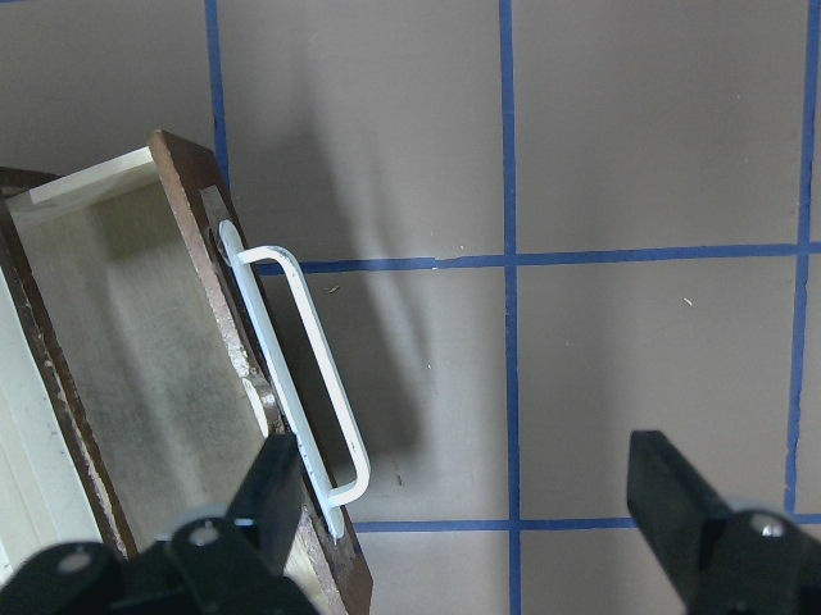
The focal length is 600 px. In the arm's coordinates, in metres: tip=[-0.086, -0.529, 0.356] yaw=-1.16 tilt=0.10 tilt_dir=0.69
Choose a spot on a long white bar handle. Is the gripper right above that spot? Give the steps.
Long white bar handle: pixel (331, 499)
Spot straight below the gripper: (456, 305)
Gap right in the image ≈ -0.080 m
Gap up in the image ≈ -0.105 m
Image right, in the arm's axes = (cos(yaw), sin(yaw)) = (cos(-1.16), sin(-1.16)) = (0.399, -0.917)
Image up, in the arm's axes = (-sin(yaw), cos(yaw)) = (0.917, 0.399)
Move = gap right × image right + gap up × image up = -0.080 × (0.399, -0.917) + (-0.105) × (0.917, 0.399) = (-0.128, 0.031) m
Target = tip + move = (-0.086, -0.529) + (-0.128, 0.031) = (-0.214, -0.498) m
Distance to move = √((-0.128)² + 0.031²) = 0.132 m
Lined up (within 0.02 m)? 0.132 ≥ 0.02, so no
